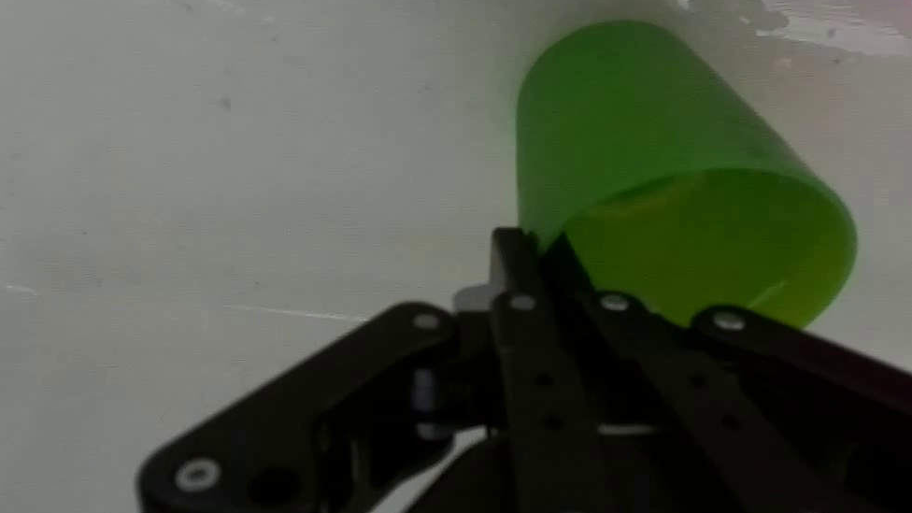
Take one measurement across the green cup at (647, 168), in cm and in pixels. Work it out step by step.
Actual span ≈ 10.0 cm
Edge pixels: (525, 78), (830, 303)
Apparent span = √((830 - 525)² + (303 - 78)²) = 379 px
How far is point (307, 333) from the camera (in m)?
0.289
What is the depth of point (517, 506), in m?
0.073
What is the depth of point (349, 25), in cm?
20.8
